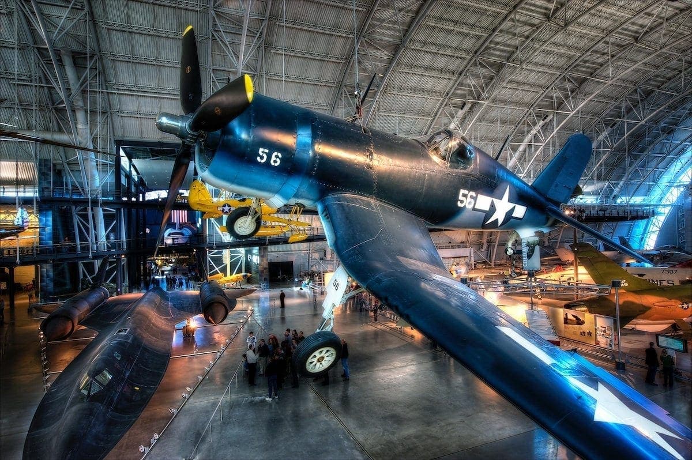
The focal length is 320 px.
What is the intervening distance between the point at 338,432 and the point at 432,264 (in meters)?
4.37

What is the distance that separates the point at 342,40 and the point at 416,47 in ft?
15.5

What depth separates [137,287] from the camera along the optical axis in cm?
2281

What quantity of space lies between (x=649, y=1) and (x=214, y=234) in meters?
33.0

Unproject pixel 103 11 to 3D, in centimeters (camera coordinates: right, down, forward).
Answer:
(-1220, -1098, 1631)

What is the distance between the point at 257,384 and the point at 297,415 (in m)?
2.24

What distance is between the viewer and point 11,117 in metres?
18.3

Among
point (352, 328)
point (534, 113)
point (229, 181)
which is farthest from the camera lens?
point (534, 113)

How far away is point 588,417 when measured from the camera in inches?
90.5

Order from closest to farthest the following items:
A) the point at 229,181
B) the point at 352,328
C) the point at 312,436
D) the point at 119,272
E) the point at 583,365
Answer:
the point at 583,365, the point at 229,181, the point at 312,436, the point at 352,328, the point at 119,272

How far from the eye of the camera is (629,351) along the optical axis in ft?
36.4

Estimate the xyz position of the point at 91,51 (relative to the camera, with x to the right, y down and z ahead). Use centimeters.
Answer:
(-1356, -953, 1727)

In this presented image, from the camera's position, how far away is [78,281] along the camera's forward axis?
80.7 feet

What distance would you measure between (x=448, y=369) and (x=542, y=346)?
307 inches

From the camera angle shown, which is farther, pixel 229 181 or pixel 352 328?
pixel 352 328

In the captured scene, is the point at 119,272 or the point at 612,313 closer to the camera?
the point at 612,313

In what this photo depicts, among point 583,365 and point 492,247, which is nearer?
point 583,365

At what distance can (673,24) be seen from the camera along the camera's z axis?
2222 centimetres

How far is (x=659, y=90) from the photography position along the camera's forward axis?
28.5 meters

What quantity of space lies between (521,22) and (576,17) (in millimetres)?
2991

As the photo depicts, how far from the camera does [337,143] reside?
208 inches

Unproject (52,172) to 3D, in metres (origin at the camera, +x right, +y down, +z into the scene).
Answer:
(-19.24, -3.76, 21.23)

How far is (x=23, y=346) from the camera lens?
1286 centimetres
